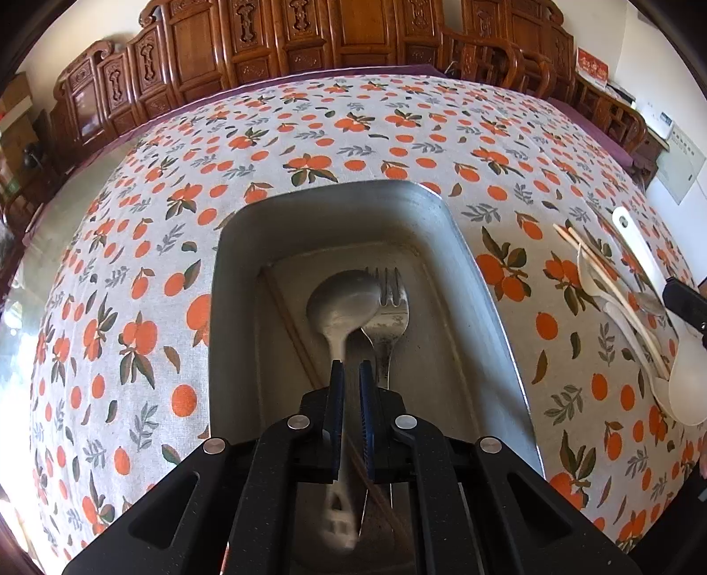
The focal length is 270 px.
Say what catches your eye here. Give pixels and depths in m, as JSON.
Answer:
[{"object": "grey spoon", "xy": [344, 301], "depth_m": 0.151}, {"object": "chopstick", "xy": [291, 328], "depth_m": 0.159}, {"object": "grey metal tray", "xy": [477, 274], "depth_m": 0.115}, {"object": "metal fork", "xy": [391, 305], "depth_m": 0.146}]

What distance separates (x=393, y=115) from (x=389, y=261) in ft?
0.847

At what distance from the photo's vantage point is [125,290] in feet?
0.600

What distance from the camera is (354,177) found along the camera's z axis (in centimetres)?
23.6

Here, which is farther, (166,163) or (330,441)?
(166,163)

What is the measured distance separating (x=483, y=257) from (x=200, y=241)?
0.749ft

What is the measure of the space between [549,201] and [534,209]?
35 millimetres

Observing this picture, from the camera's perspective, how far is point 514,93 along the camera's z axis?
45.2 cm

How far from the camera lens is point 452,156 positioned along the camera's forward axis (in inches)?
10.18

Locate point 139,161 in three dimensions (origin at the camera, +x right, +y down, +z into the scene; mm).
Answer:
(-366, -223, 324)

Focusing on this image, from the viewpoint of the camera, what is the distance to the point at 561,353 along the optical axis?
0.472ft

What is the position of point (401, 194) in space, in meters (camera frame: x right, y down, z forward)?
(0.028, -0.055, 0.153)

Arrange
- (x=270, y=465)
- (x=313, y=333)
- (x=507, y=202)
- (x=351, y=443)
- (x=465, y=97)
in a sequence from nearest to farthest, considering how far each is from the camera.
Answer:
(x=270, y=465)
(x=351, y=443)
(x=313, y=333)
(x=507, y=202)
(x=465, y=97)

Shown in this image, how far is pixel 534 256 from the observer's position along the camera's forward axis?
18.6 cm

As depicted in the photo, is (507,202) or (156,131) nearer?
(507,202)

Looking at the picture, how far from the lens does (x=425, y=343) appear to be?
0.153m

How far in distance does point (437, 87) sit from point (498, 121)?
0.162m

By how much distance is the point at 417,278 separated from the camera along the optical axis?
6.85 inches
